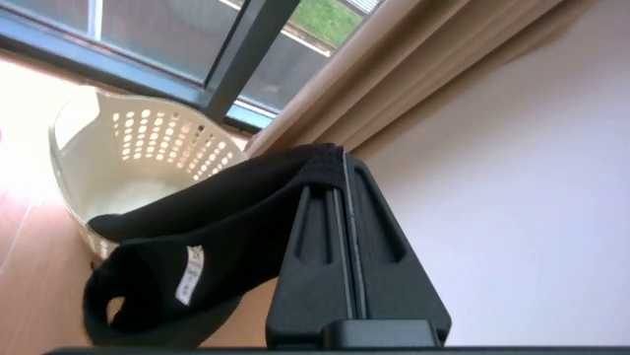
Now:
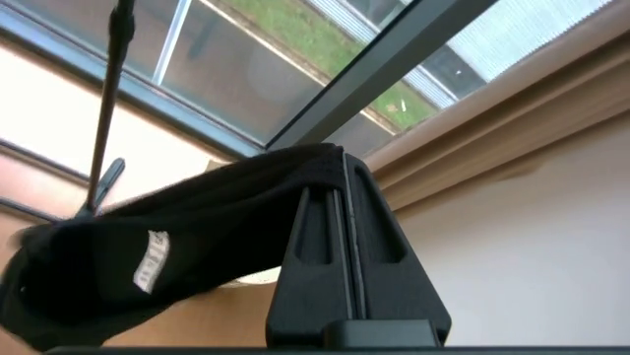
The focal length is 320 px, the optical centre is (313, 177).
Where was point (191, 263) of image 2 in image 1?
moved
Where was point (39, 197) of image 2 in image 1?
out of view
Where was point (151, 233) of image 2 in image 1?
moved
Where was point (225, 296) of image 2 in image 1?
hidden
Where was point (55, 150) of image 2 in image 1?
out of view
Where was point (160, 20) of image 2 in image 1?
out of view
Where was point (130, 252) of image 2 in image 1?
moved
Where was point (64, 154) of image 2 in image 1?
out of view
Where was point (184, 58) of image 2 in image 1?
out of view
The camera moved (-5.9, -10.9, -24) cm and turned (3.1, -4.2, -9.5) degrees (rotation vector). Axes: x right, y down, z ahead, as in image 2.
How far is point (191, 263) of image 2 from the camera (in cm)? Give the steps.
In image 1: it moved, so can't triangulate
Depth: about 16.5 cm
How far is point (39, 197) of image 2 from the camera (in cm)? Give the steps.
In image 1: out of view, so can't triangulate
Depth: about 88.8 cm
